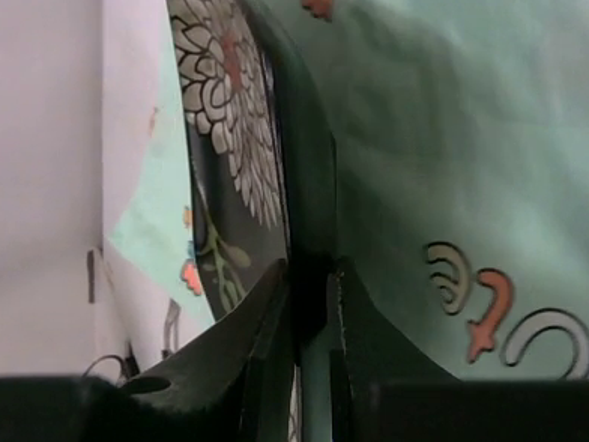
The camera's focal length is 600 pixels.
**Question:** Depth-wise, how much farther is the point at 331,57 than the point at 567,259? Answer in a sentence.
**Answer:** It's 3.2 inches deeper.

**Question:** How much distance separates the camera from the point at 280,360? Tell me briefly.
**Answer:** Approximately 3.3 inches.

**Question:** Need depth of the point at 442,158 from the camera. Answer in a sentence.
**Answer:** The depth is 7.1 inches.

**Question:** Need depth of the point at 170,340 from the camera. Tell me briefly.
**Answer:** About 21.2 inches.

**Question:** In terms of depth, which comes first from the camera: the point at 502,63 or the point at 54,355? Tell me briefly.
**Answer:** The point at 502,63.

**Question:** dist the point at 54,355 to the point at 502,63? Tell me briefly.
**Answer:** Around 35.2 inches, point to point.

